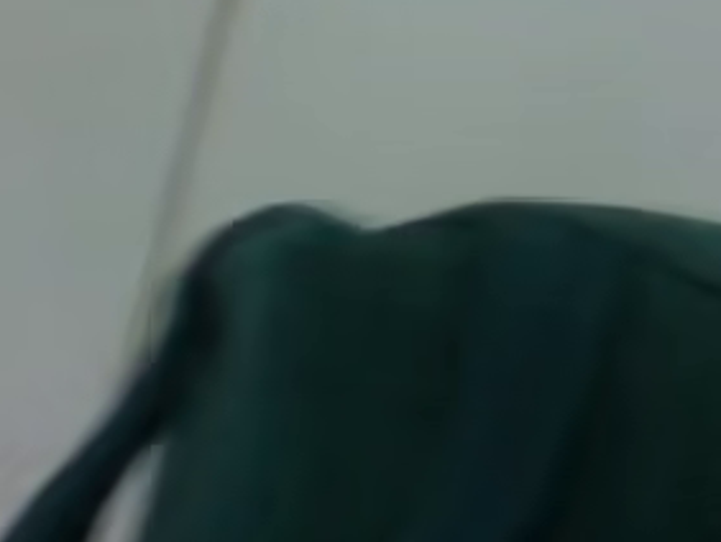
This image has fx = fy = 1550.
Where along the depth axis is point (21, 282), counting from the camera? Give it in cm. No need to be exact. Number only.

51

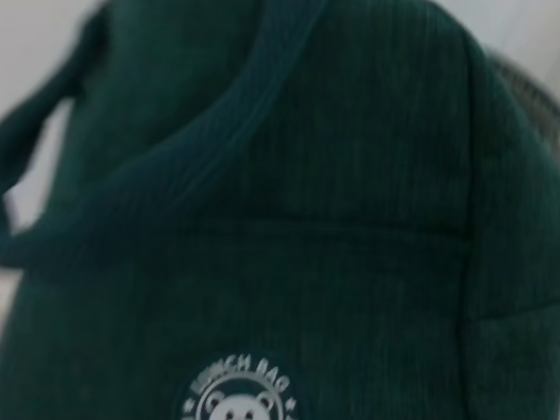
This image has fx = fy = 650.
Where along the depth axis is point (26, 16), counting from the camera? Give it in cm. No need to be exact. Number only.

44

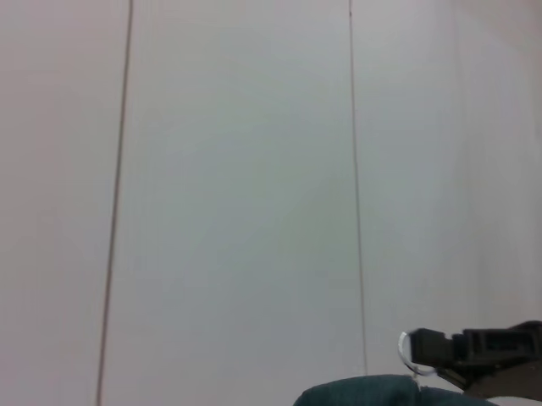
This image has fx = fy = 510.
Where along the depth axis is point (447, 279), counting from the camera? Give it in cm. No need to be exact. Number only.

84

